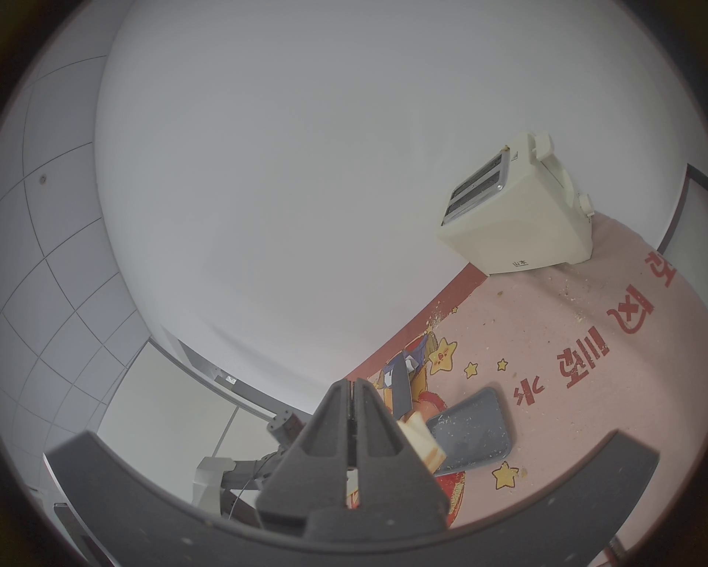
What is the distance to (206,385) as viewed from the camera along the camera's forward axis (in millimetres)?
708

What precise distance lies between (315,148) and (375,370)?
2.270ft

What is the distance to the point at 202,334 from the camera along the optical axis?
3.623 ft

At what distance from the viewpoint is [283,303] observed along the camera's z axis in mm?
693

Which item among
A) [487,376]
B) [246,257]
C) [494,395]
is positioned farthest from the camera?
[246,257]

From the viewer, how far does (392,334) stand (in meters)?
0.659

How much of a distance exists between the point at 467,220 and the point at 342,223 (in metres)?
0.293

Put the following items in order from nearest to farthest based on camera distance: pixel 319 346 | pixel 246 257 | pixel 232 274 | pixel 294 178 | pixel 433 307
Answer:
1. pixel 294 178
2. pixel 433 307
3. pixel 246 257
4. pixel 232 274
5. pixel 319 346

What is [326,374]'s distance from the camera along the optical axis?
0.953 meters

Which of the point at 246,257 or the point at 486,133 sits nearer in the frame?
the point at 486,133

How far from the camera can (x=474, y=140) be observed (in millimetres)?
288

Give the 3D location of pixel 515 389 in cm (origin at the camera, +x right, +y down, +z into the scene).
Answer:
(22.4, 14.6, 19.4)

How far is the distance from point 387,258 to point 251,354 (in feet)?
3.370

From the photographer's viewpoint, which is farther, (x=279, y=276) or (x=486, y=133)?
(x=279, y=276)

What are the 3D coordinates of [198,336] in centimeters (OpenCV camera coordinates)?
(-114.7, 38.5, 114.6)

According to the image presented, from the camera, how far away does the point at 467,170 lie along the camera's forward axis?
32.7cm

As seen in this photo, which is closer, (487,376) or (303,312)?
(487,376)

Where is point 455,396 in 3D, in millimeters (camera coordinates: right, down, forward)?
(182, 202, 290)

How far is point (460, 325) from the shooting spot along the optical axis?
0.378m

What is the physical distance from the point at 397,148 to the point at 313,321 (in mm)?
612

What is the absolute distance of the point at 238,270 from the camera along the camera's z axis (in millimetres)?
643

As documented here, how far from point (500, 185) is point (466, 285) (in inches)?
10.70

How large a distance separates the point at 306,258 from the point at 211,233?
14.75 inches
